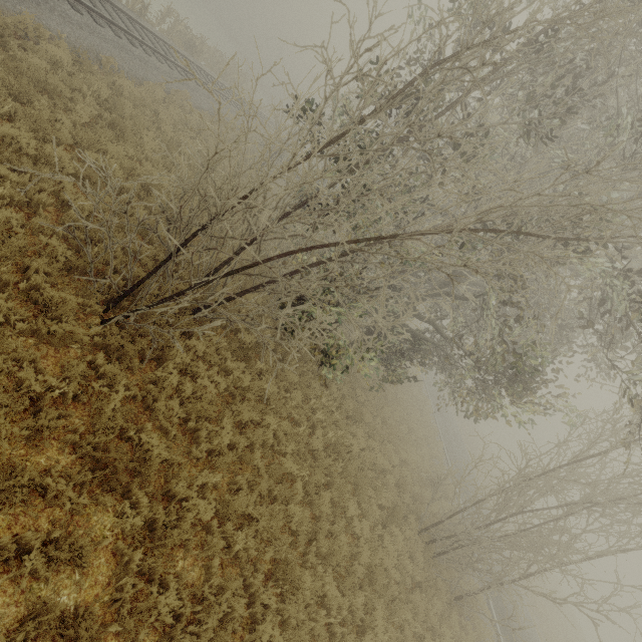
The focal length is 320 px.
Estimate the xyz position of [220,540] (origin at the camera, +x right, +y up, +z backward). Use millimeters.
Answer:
(-1736, -3774, -5527)

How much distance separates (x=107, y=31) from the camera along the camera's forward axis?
12062mm

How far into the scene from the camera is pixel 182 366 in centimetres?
673

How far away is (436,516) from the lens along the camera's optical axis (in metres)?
15.1

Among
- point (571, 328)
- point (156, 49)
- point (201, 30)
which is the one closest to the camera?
point (571, 328)

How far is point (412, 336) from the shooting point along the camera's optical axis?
13.3m

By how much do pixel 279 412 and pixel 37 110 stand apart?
30.0ft

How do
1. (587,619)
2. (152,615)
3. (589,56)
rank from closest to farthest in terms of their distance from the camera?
(152,615)
(589,56)
(587,619)

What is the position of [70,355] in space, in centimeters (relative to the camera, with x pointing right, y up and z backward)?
(-382, -53, -490)

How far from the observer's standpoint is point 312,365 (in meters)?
11.7

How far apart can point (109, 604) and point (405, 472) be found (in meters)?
11.9

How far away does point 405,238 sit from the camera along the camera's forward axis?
16.9 ft

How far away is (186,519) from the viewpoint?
5.22m

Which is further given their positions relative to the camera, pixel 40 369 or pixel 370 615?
pixel 370 615

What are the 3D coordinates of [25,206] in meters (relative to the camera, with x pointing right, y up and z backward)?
(-5.49, 2.13, -5.96)

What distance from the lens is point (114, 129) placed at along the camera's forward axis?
32.4 feet

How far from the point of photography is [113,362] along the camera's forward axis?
5.73m

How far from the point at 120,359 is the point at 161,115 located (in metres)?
11.2

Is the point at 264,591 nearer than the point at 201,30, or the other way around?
the point at 264,591

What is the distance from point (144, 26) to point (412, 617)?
26279mm

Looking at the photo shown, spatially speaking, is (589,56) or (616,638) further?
(616,638)
